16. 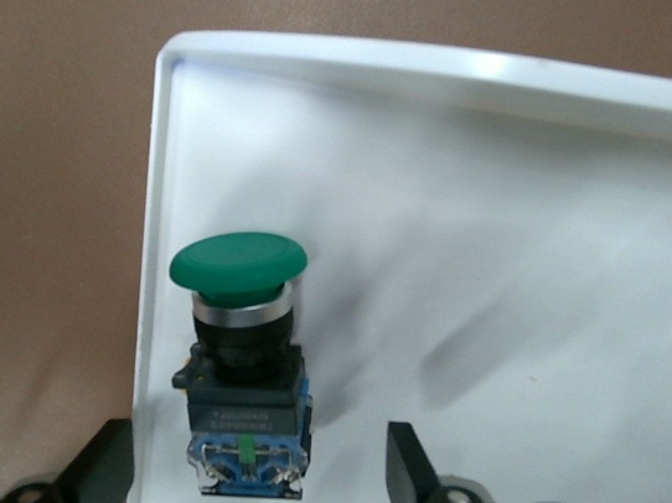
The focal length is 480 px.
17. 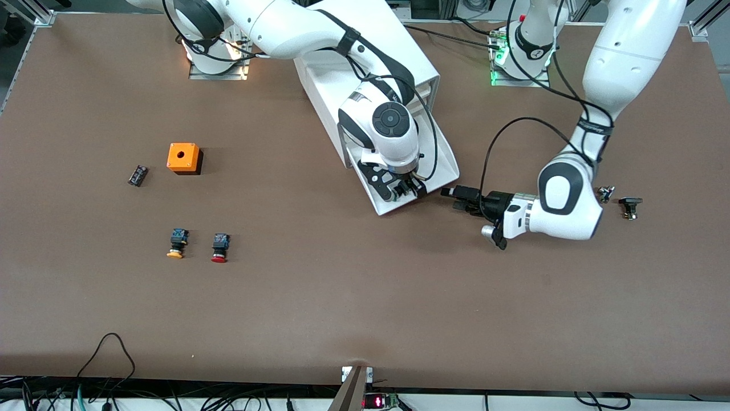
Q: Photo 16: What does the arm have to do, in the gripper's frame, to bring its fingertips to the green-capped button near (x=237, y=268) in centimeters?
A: Left 0.9cm; up 5.8cm; forward 0.5cm.
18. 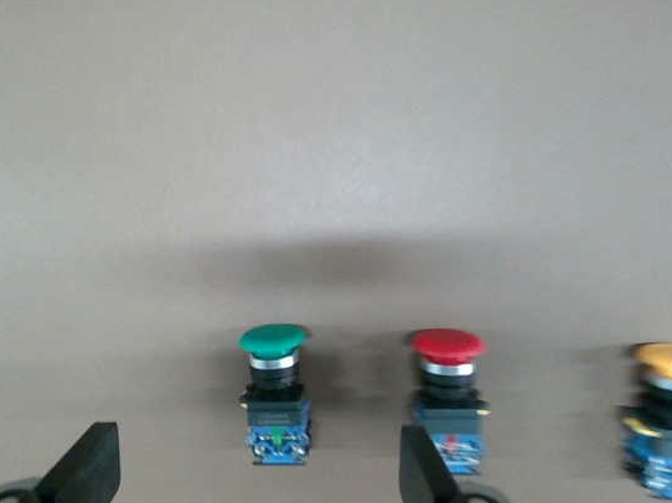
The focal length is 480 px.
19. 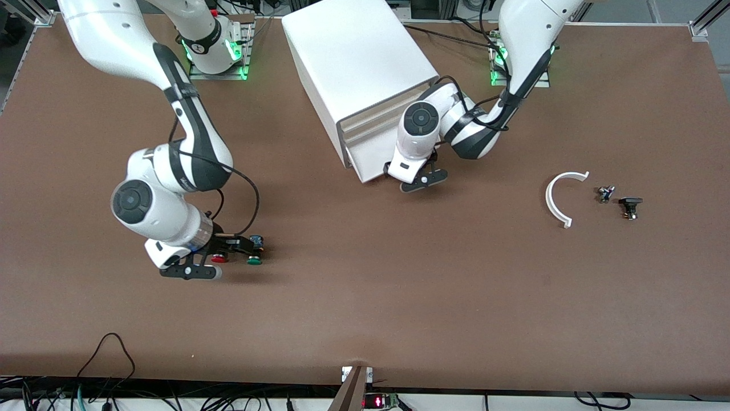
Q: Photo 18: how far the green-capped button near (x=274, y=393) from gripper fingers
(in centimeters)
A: Roughly 11.8cm.
